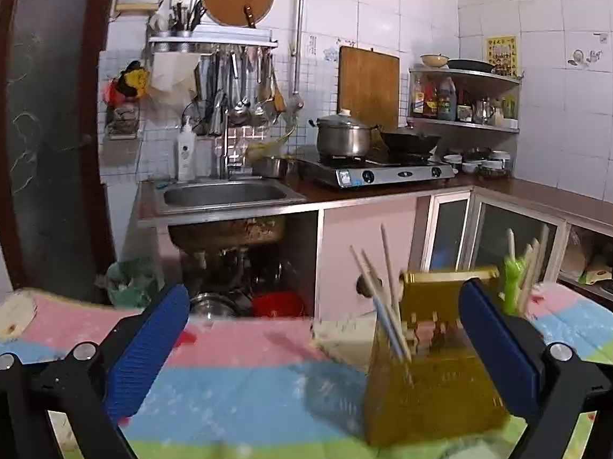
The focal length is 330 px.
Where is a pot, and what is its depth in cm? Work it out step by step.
Position in the image: (343, 136)
Opposite edges: (318, 132), (370, 134)
Size in the image = sqrt((370 - 318)^2 + (134 - 132)^2) = 52 px
Actual size: about 22.8 cm
Depth = focal length * actual size / size in the image = 330 * 22.8 / 52 = 144.7 cm
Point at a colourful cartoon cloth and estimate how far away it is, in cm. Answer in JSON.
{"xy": [246, 428], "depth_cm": 26.3}
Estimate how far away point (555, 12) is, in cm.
145.0
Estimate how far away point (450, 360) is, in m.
0.22
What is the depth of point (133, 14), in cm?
114.6
